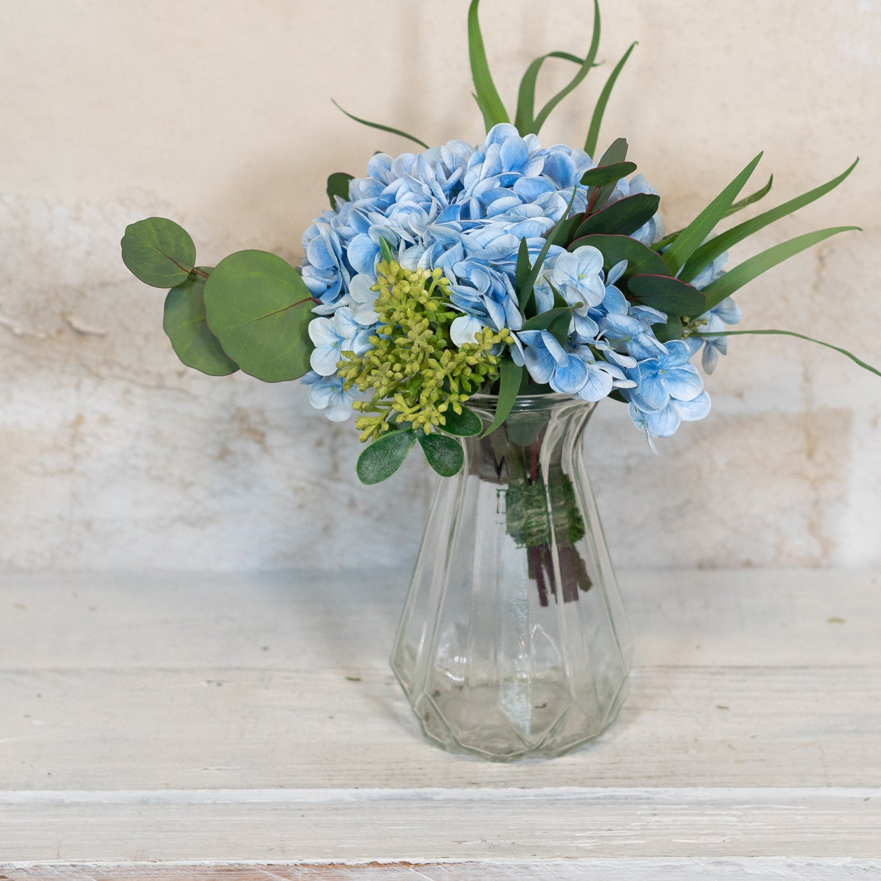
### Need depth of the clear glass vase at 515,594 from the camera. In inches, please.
approximately 26.3 inches

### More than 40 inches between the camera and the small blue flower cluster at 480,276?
nope

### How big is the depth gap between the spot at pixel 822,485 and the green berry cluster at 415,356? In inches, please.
approximately 10.8 inches

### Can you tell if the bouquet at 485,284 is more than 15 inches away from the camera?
yep

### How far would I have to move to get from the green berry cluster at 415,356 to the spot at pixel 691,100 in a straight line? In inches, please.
approximately 11.8 inches

